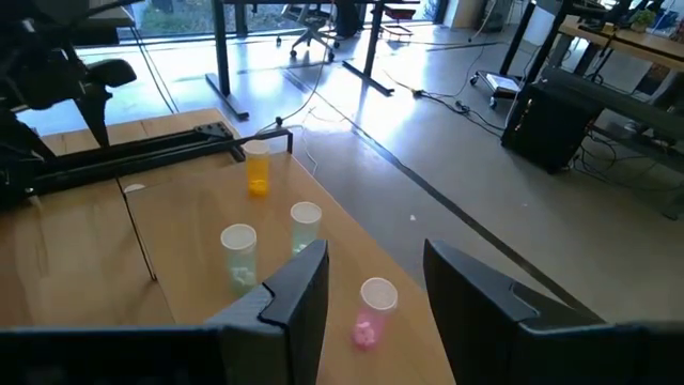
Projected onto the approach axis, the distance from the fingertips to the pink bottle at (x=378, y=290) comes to 108 millimeters.
